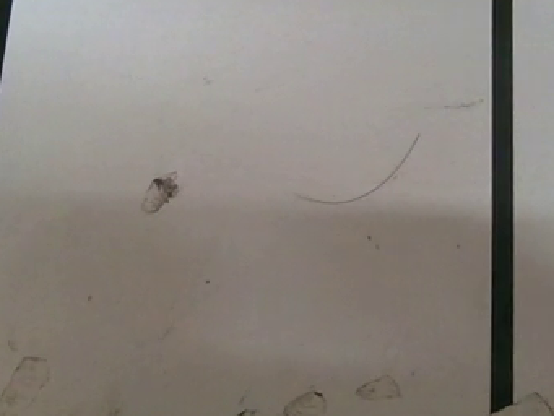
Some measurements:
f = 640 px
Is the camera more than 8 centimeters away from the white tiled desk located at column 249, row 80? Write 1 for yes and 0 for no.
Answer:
1
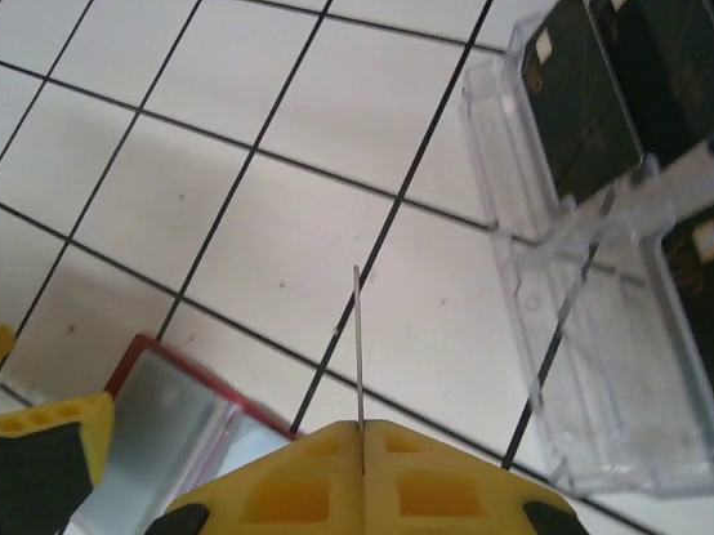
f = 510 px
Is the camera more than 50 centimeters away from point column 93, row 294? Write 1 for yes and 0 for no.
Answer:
0
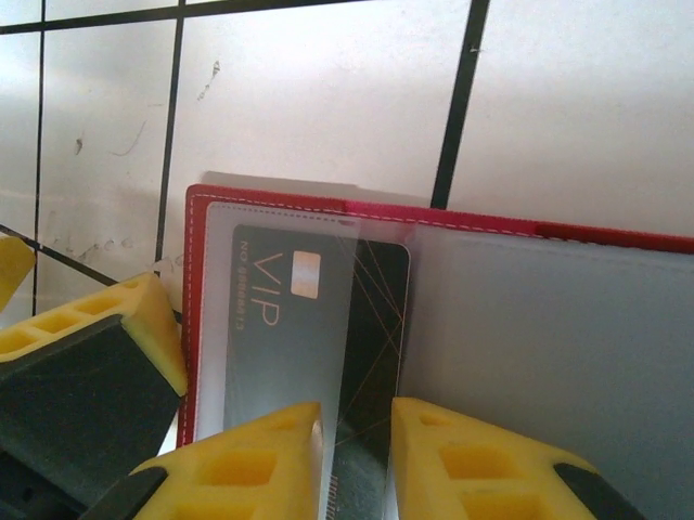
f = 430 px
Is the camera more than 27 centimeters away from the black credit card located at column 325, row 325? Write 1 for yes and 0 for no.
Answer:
0
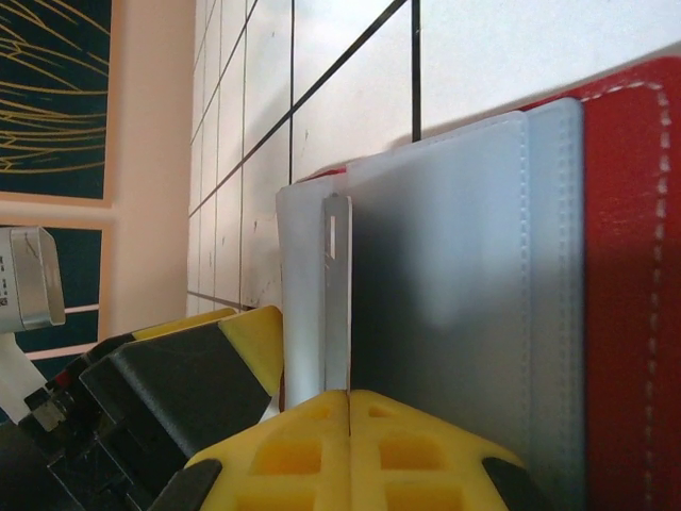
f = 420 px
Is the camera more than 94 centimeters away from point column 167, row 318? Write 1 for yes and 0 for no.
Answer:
0
